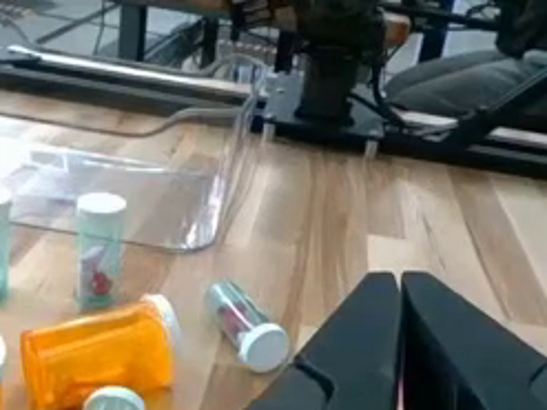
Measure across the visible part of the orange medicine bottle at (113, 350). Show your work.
Physical span ≈ 7.2 cm
Endpoints: (25, 370), (179, 336)
Span in the image = √((179 − 25)² + (370 − 336)²) = 158 px
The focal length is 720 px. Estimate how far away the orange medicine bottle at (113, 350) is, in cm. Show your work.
Distance from the camera = focal length × physical span ÷ span in the image = 720 × 7.2 ÷ 158 = 32.8 cm
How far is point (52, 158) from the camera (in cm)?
55.3
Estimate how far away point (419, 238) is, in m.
0.579
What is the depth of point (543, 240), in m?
0.617
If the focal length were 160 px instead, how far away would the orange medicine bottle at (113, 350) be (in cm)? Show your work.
Distance from the camera = focal length × physical span ÷ span in the image = 160 × 7.2 ÷ 158 = 7.3 cm
